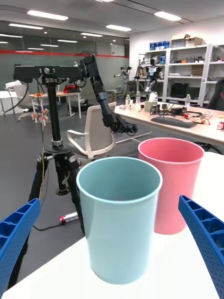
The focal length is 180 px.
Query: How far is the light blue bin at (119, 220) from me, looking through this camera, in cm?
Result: 29.8 centimeters
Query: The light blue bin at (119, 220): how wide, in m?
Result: 0.137 meters
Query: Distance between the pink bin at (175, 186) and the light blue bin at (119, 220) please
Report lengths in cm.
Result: 18.6 centimeters
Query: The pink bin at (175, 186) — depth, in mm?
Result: 423 millimeters
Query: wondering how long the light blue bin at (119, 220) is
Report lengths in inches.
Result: 10.6 inches
